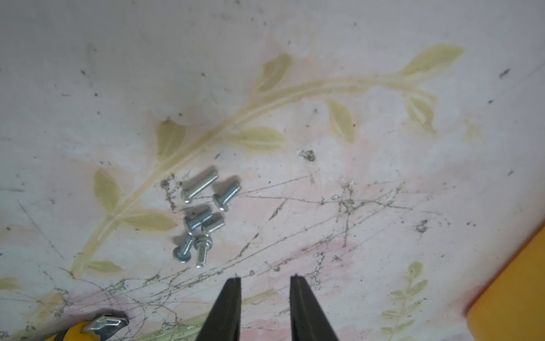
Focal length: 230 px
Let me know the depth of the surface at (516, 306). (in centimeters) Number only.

20.2

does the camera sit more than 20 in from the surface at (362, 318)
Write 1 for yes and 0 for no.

0

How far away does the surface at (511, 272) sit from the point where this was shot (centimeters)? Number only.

20.9

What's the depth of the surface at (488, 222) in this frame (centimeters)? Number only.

18.0

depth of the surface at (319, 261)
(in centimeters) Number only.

17.5

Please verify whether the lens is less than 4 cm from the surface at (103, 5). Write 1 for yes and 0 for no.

0

